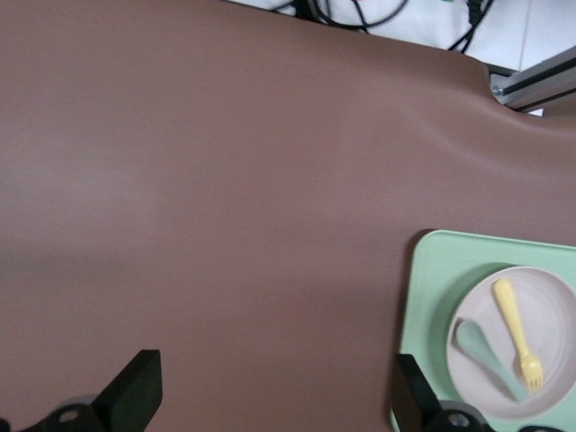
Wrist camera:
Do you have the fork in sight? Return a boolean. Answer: true
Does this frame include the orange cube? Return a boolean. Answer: false
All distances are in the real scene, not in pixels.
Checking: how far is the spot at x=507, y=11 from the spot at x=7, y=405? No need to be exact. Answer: Straight line: 73 cm.
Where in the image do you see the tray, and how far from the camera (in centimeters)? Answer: x=429, y=283, 47 cm
